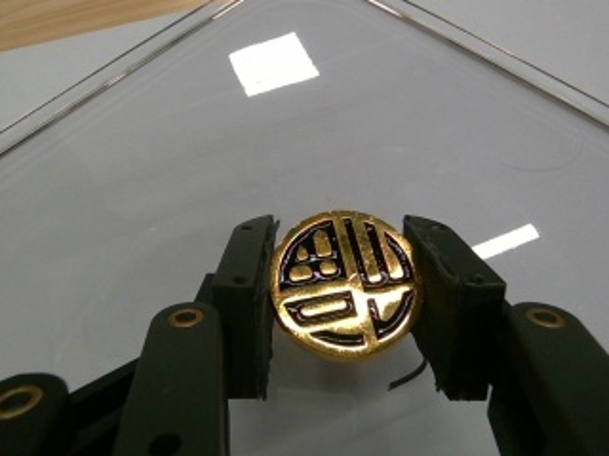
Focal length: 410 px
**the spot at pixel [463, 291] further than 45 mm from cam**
Yes.

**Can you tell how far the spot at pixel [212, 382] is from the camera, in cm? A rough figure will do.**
6 cm.

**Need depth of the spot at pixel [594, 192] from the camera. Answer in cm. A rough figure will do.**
15 cm.

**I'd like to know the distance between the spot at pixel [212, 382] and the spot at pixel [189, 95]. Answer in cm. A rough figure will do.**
14 cm.

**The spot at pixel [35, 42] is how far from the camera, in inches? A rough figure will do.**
7 in.

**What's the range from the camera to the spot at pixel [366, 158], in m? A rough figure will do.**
0.15 m.

